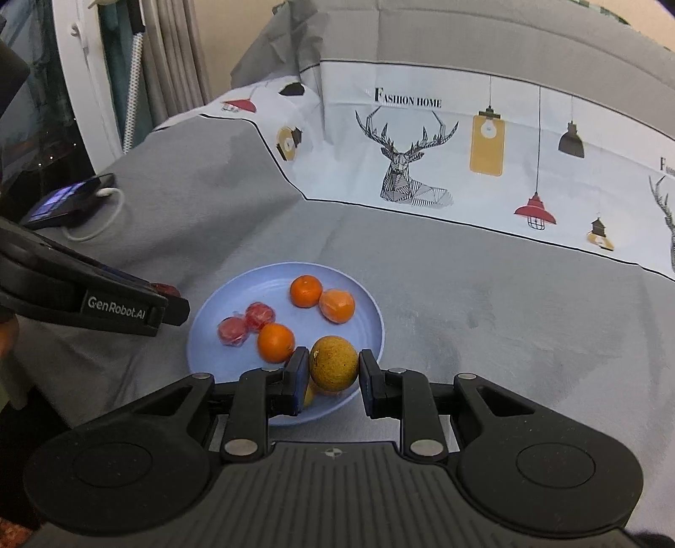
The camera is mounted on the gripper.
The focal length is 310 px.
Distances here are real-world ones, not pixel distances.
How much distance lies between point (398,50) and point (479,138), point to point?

The distance from point (398,50) to point (479,138) is 22.9 centimeters.

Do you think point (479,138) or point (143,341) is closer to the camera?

From the camera's viewpoint, the closer of point (479,138) and point (143,341) is point (143,341).

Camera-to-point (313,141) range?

The camera sees point (313,141) at a depth of 56.8 centimeters.

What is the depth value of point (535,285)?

The camera's distance to point (535,285) comes out to 36.0 centimeters.

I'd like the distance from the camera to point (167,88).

From the lens, point (167,88) is about 67.3 centimeters away.

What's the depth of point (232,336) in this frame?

The camera's distance to point (232,336) comes out to 30.6 centimeters.

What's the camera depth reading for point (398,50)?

The range from the camera to point (398,50) is 47.4 centimeters.

